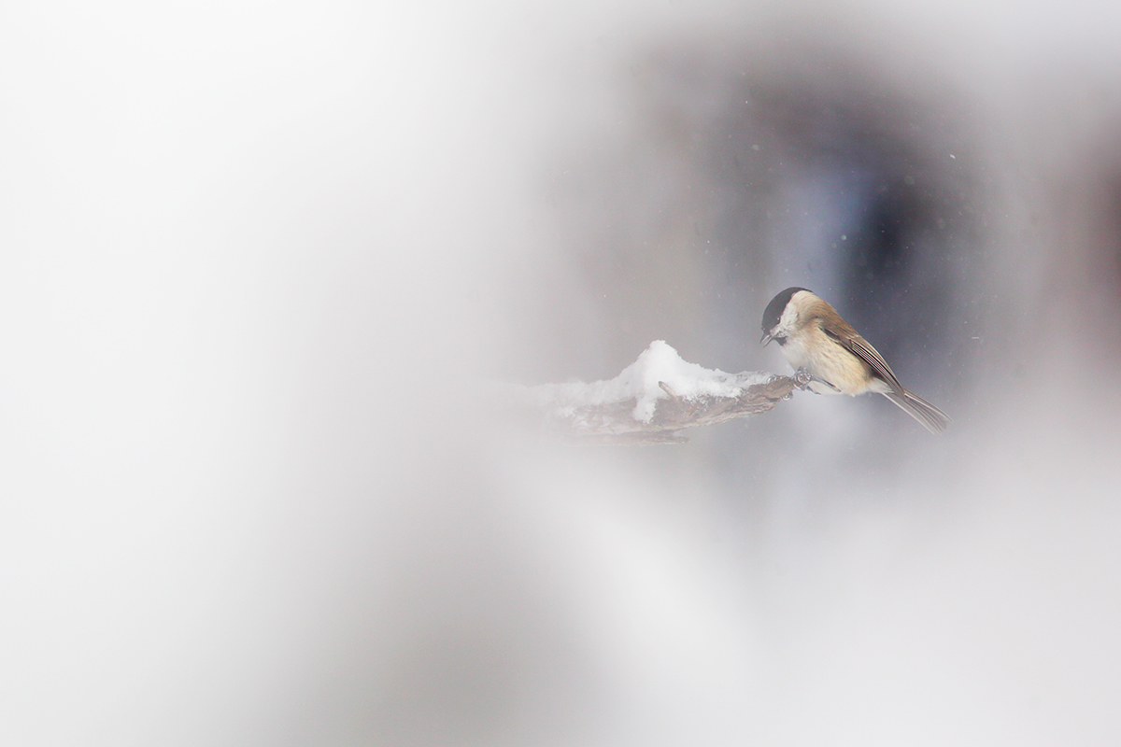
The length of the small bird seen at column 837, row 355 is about 5 inches.
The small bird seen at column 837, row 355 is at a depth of 16 inches.
